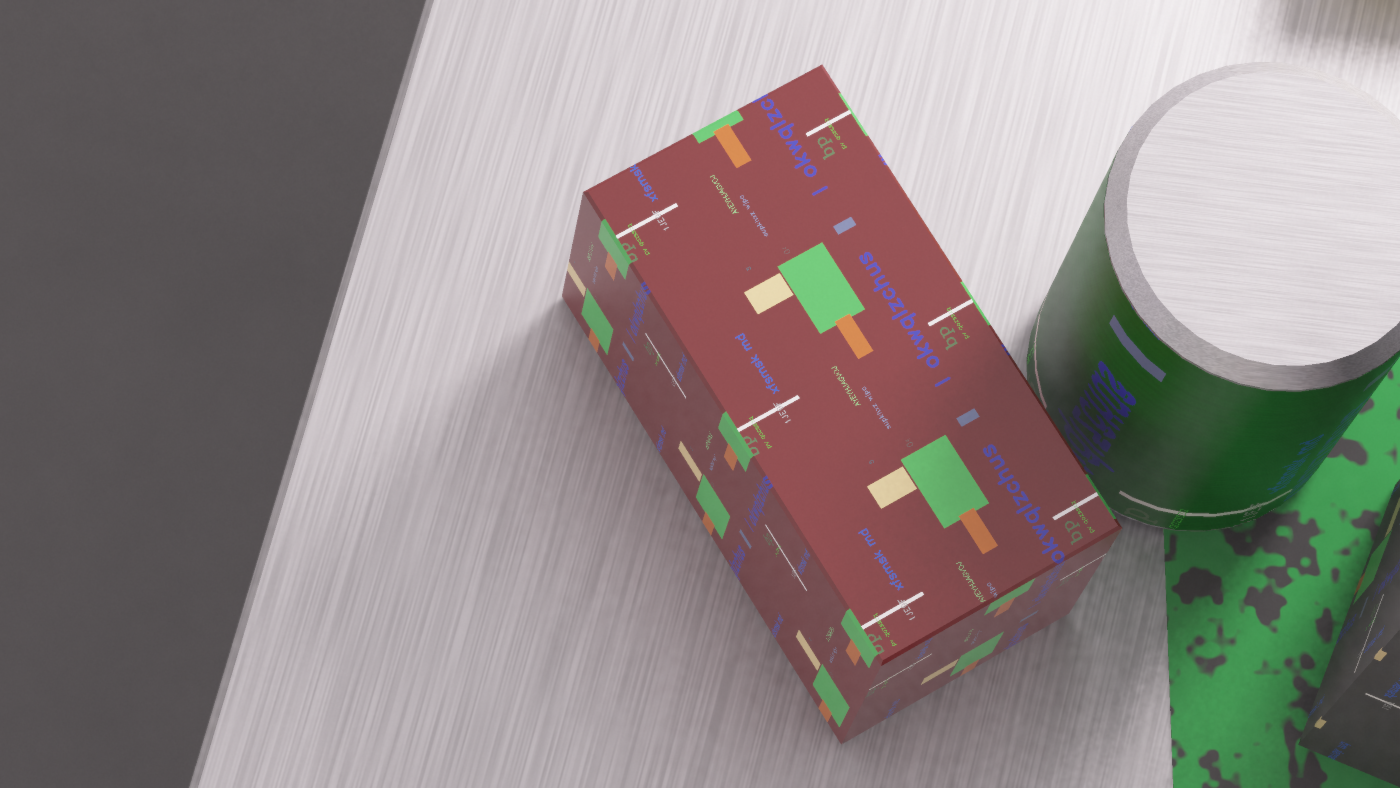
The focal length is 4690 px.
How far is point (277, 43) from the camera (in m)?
1.929
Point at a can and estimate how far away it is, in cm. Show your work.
Location: (1227, 296)
Edge pixels: (1082, 222), (1386, 374)
Size in pixels = √((1386 - 1082)² + (374 - 222)²) = 340 px
True size ≈ 7.3 cm
Depth = focal length · true size / size in pixels = 4690 · 7.3 / 340 = 100.7 cm
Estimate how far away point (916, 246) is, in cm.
101.9
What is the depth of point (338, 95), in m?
1.924
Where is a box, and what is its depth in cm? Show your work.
Location: (833, 402)
Edge pixels: (674, 143), (993, 655)
Size in pixels = √((993 - 674)² + (655 - 143)²) = 603 px
True size ≈ 13.7 cm
Depth = focal length · true size / size in pixels = 4690 · 13.7 / 603 = 106.6 cm
